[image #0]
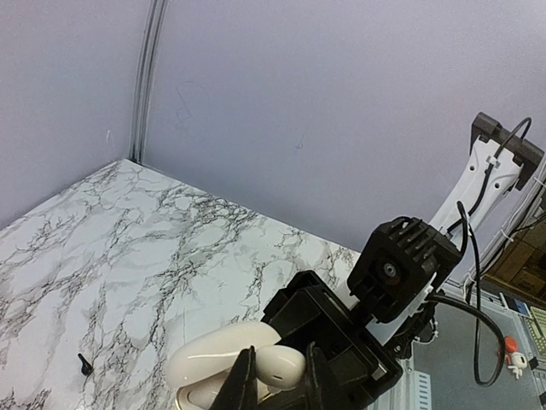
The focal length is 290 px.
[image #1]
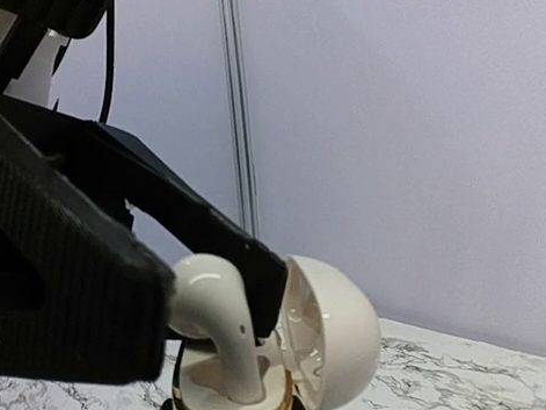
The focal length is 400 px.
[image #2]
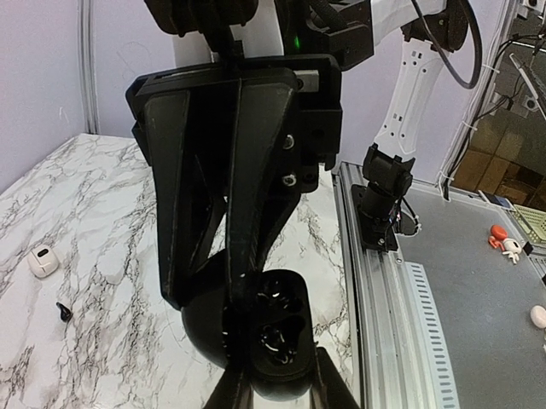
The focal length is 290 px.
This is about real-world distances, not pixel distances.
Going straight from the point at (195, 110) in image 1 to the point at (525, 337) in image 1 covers 0.74 meters.
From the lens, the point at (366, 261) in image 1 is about 0.70 meters away.
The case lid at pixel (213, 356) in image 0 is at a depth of 0.10 meters.
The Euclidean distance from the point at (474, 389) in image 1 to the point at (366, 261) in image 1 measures 0.32 meters.
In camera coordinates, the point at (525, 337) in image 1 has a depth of 0.49 meters.
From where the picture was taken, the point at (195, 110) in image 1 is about 0.82 meters away.
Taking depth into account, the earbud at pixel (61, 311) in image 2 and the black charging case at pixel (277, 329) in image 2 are 0.34 meters apart.
